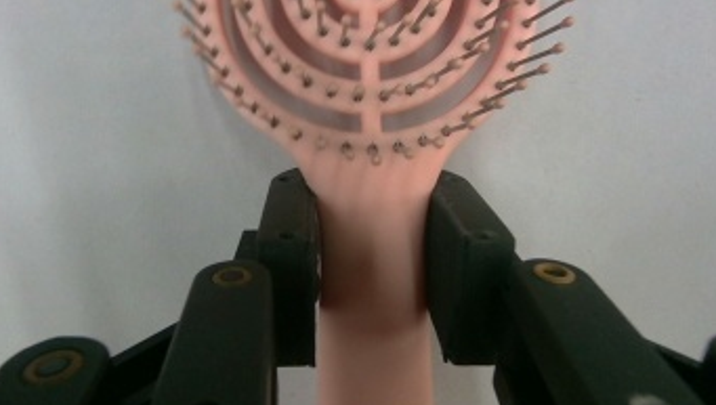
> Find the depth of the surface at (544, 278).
2.8 in
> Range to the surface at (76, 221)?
4.2 in
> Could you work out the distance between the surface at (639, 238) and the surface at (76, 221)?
5.5 in
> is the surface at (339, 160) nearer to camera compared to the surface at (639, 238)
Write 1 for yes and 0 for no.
1
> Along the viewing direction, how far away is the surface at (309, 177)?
3.4 in
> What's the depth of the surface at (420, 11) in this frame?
3.2 in
